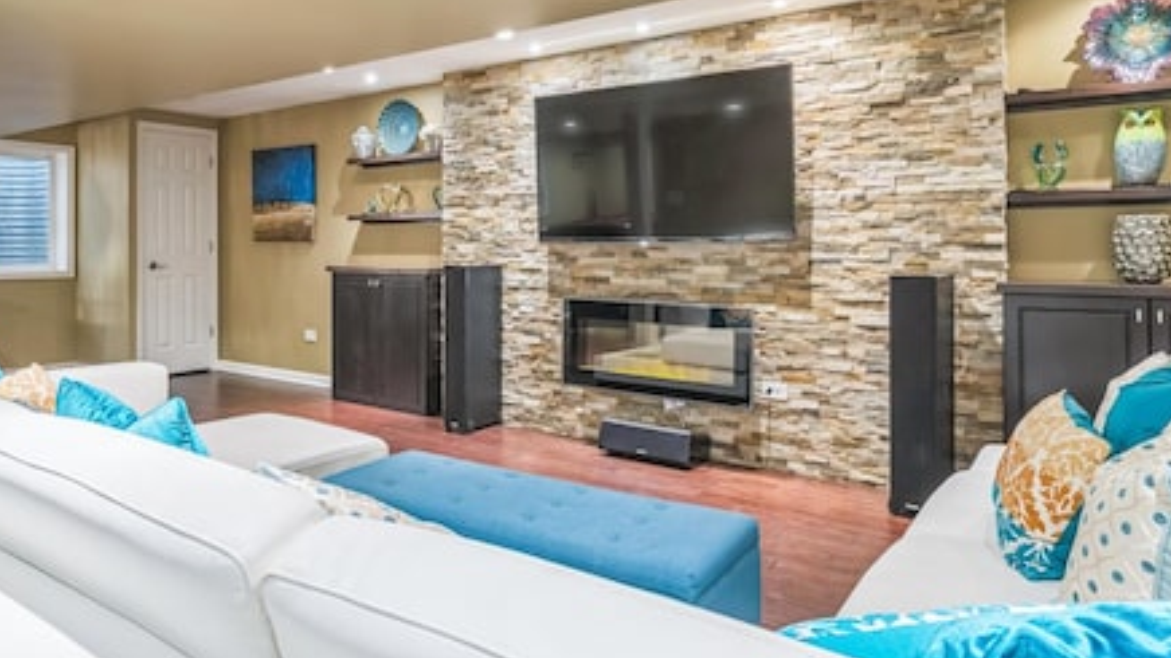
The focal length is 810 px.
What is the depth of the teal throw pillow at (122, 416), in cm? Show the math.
Edge pixels: (54, 399), (203, 441)
Real size ≈ 31.2 cm
Size in pixels = √((203 - 54)² + (441 - 399)²) = 155 px
Distance = focal length × real size / size in pixels = 810 × 31.2 / 155 = 163.0 cm
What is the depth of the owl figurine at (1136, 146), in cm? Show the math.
Edge pixels: (1140, 107), (1140, 186)
Real size ≈ 33.0 cm
Size in pixels = 186 - 107 = 79 px
Distance = focal length × real size / size in pixels = 810 × 33.0 / 79 = 338.4 cm
